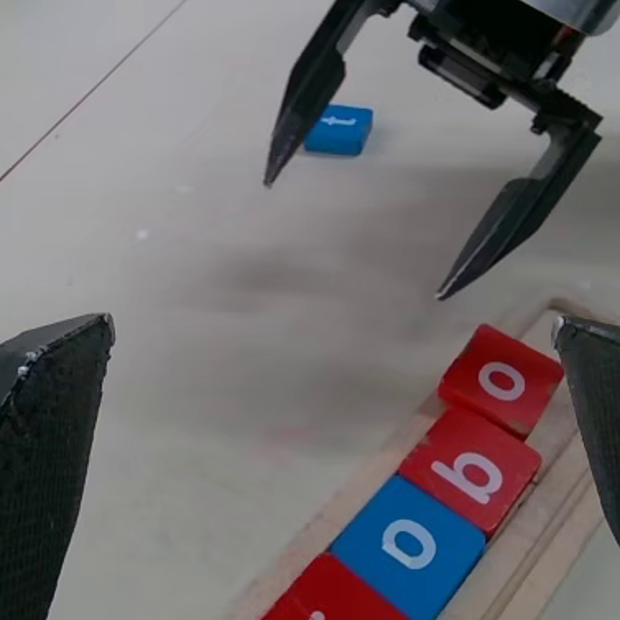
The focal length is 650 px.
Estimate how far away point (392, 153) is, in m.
0.317
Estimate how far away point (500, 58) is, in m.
0.202
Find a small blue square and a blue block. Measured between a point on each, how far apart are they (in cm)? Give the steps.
Small blue square: at (408, 545), depth ≈ 17.6 cm
Blue block: at (342, 130), depth ≈ 31.7 cm
Difference across the image ≈ 14.9 cm
Depth difference = 31.7 − 17.6 = 14.1 cm
Distance = √(difference across the image² + depth difference²) = √(14.9² + 14.1²) = 20.5 cm
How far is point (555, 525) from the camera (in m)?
0.180
